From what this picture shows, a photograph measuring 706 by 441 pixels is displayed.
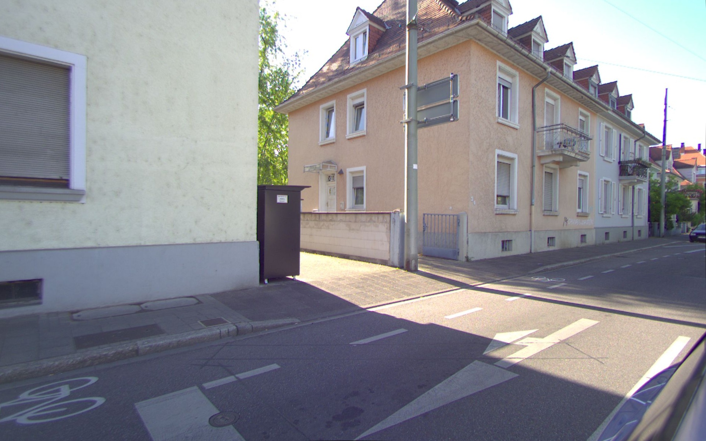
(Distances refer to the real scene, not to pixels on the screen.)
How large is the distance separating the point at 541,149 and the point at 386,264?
383 inches

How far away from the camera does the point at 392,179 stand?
1477cm

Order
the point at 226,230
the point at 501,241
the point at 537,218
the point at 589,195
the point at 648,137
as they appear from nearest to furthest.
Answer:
1. the point at 226,230
2. the point at 501,241
3. the point at 537,218
4. the point at 589,195
5. the point at 648,137

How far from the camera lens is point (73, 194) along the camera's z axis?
5.27 metres

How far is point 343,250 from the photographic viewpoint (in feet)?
38.4

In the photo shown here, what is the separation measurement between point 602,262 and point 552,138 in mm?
5216

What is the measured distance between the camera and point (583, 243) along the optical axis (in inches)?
743

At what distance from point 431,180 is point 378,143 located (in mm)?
3181

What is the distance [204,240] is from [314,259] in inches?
187

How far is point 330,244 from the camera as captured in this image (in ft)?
40.4

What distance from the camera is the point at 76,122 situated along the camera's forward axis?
5355mm

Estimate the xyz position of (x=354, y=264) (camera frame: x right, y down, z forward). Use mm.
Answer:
(165, 1270, 10118)

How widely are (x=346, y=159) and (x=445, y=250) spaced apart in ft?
22.4

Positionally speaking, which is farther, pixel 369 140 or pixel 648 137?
pixel 648 137

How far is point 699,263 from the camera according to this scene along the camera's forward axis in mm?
12679

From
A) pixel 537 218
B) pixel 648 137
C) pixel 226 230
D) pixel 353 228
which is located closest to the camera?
pixel 226 230

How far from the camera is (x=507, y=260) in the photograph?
1214 cm

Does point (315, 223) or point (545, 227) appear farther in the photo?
point (545, 227)

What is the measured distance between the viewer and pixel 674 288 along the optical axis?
8.07m

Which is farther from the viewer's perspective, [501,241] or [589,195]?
[589,195]

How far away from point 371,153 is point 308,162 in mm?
4889

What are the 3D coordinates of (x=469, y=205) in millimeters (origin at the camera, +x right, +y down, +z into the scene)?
(4035, -335, 12136)

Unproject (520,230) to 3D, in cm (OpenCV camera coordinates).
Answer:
(675, 56, 1433)
